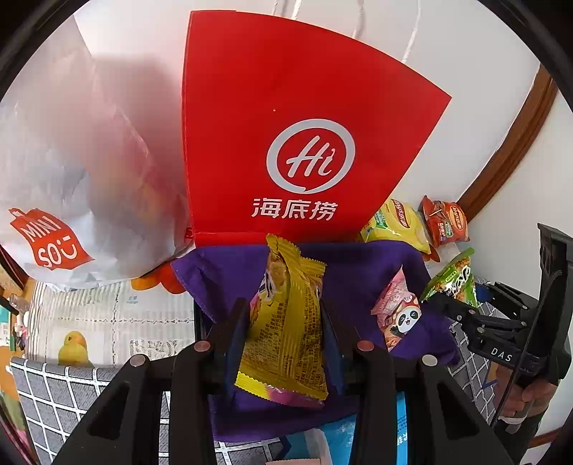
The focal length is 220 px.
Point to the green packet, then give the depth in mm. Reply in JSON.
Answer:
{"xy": [453, 283], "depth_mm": 156}

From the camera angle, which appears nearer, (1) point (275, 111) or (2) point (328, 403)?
(1) point (275, 111)

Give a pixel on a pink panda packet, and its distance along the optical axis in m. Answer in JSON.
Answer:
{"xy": [398, 318], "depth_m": 0.238}

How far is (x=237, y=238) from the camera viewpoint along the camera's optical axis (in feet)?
0.84

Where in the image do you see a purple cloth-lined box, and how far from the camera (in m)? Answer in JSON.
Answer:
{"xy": [222, 275], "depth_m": 0.250}

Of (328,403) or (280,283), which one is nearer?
(280,283)

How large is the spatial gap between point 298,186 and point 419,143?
13.8cm

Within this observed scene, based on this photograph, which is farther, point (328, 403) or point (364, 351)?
point (328, 403)

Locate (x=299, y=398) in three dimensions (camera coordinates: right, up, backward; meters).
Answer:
(0.016, -0.140, -0.172)

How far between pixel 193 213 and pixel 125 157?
93mm

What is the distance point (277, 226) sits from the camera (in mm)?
255

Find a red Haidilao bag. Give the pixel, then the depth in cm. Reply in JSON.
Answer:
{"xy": [287, 143], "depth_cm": 16.8}

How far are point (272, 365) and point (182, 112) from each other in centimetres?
17.0

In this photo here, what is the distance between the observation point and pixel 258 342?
0.333 feet

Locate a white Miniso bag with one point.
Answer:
(72, 197)

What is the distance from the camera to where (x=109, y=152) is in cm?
12.2

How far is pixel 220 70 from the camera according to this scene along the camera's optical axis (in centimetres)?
10.3

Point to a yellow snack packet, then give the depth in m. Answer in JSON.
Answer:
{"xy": [287, 322], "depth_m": 0.101}

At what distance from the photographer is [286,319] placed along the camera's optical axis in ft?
0.33

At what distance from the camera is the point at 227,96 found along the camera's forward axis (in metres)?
0.12

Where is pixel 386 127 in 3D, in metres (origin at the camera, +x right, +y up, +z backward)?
(0.094, 0.110, -0.161)

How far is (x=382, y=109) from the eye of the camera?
14.5cm

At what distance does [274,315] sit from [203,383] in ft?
0.16
